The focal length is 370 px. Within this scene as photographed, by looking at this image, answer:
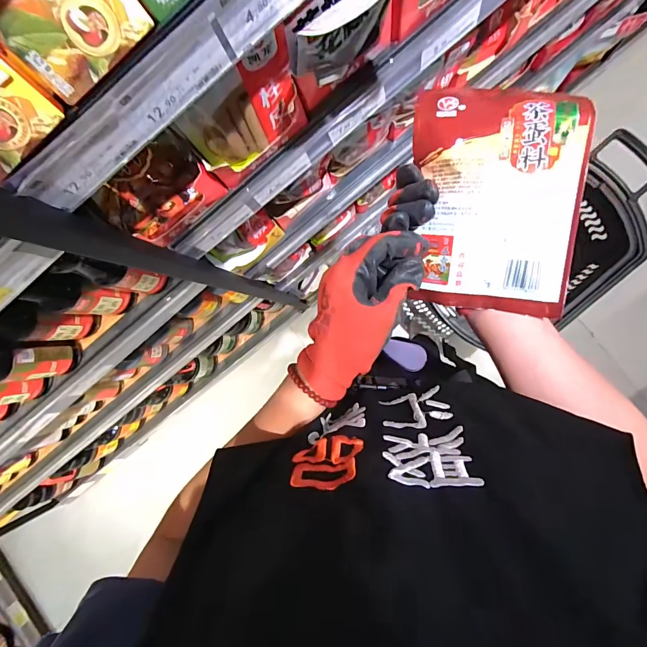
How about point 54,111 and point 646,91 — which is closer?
point 54,111

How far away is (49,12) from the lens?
0.742 feet

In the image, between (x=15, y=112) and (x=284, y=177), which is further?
(x=284, y=177)

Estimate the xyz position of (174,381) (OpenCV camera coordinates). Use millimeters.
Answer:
(-418, 162, 1039)

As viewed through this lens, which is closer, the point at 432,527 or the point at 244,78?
the point at 432,527

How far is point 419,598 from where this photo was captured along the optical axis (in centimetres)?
16.2

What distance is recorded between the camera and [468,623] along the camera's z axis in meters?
0.152

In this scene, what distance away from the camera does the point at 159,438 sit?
1299 mm

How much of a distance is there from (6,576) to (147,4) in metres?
1.694

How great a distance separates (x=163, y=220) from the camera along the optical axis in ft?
1.522

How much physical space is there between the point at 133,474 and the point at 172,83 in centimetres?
140.4

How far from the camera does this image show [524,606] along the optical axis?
0.153 meters

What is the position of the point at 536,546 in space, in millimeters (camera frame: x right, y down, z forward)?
(99, 103, 171)

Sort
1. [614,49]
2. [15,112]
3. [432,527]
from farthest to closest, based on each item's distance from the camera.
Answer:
1. [614,49]
2. [15,112]
3. [432,527]

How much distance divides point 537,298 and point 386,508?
8.20 inches

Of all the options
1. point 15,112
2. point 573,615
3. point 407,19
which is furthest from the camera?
point 407,19

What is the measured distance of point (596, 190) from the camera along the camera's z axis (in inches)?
34.30

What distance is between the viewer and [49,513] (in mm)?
1233

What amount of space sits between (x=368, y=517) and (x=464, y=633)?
0.204 ft

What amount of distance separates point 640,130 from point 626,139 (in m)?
0.685

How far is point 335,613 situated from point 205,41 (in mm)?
356

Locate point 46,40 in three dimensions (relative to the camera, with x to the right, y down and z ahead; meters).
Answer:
(-0.175, -0.178, 0.233)

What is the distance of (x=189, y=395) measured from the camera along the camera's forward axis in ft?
4.015
